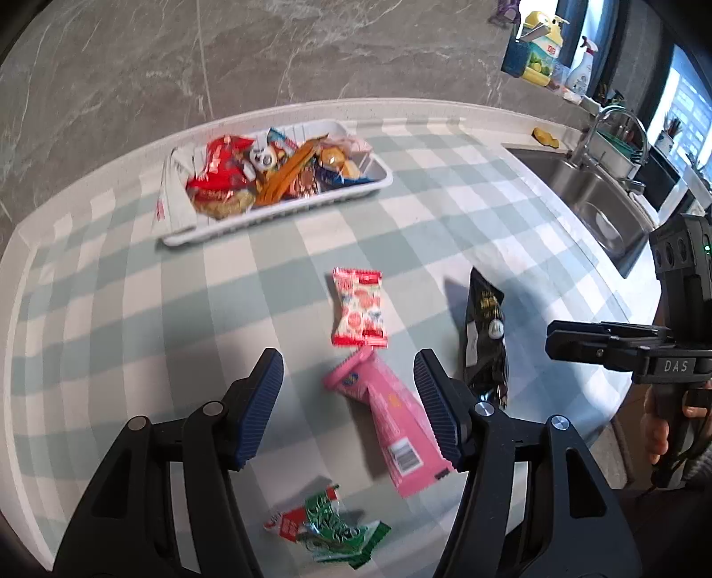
### Judge whether the white tray at x=383, y=177 lies more than 40 centimetres away from the camera. (Y/N)
N

### Find the distance between pixel x=340, y=264 and the camera. (in centimeters) Number only.
28

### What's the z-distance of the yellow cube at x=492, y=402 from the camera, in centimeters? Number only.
not in frame

### Can you see a black pack? (Y/N)
Y

### Does the gap between the lens and pixel x=129, y=210 exceed 50 centimetres? (Y/N)
N

### whether the pink pack at x=391, y=423 is farther from the viewer than pixel x=303, y=61
(Y/N)
N

